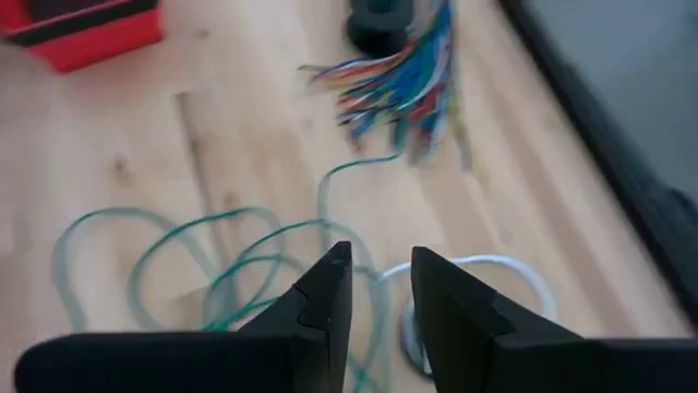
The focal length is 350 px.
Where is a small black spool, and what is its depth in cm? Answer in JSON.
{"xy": [378, 21], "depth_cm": 31.7}
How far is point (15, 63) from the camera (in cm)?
28.4
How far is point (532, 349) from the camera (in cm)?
4.8
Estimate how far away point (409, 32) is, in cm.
33.9
